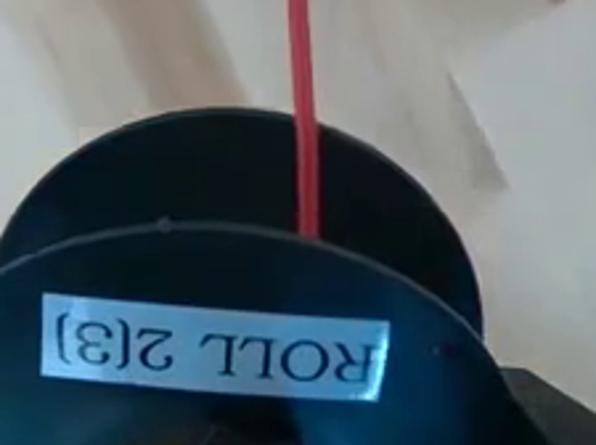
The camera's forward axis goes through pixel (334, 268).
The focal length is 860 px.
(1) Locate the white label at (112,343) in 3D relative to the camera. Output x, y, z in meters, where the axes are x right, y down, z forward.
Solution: (-0.021, 0.008, 0.084)
